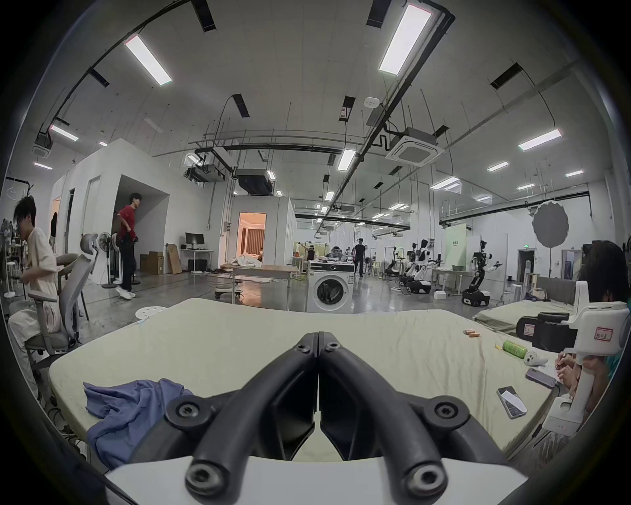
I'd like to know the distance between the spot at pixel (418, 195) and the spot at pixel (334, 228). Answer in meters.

4.07 m

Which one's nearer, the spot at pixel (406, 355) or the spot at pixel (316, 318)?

The spot at pixel (406, 355)

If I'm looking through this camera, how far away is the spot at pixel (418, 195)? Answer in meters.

6.97 m

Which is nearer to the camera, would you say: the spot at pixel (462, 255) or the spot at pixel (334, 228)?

The spot at pixel (462, 255)

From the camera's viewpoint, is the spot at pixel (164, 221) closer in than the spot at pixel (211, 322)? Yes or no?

No

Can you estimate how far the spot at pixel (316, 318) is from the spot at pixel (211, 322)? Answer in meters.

0.61 m

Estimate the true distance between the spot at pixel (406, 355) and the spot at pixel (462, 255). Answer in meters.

5.50 m

